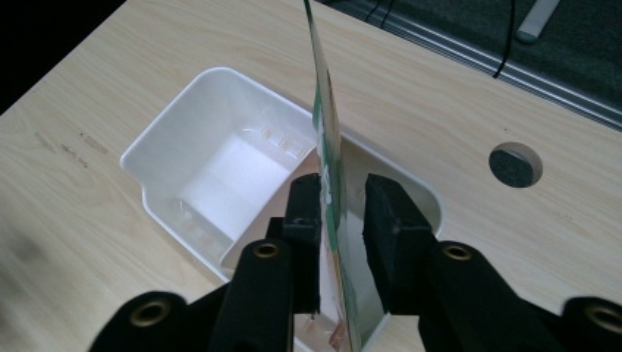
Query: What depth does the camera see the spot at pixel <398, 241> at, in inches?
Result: Roughly 2.9 inches
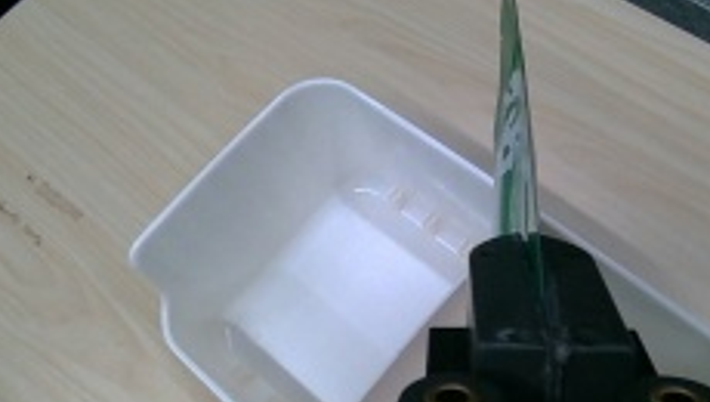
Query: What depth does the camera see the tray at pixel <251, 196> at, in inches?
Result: Roughly 13.3 inches
